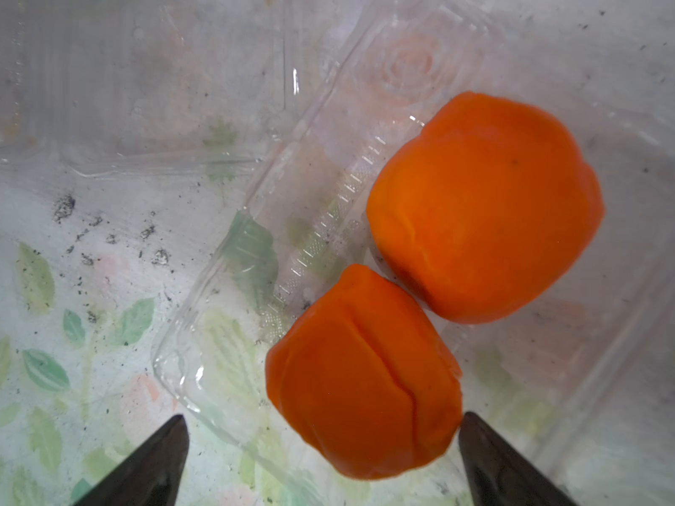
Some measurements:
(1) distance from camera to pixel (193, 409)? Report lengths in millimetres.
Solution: roughly 158mm
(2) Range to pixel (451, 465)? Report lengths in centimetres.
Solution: roughly 15.0cm
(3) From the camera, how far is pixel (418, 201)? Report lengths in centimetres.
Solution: roughly 10.2cm
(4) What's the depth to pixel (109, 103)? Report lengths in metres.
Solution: roughly 0.167m
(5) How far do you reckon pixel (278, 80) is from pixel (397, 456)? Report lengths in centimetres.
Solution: roughly 17.8cm
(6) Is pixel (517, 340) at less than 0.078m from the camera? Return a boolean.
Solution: false
